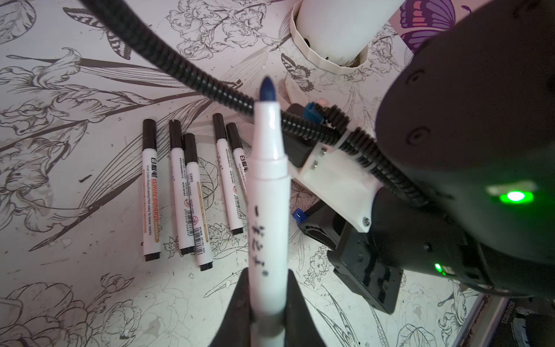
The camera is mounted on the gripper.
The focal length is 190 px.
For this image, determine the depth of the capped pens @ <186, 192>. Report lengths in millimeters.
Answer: 203
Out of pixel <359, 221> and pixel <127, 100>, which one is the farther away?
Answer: pixel <127, 100>
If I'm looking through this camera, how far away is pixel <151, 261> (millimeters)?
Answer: 185
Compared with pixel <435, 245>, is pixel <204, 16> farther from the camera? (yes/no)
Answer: Yes.
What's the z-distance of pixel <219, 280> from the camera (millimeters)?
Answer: 197
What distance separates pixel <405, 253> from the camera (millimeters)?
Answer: 125
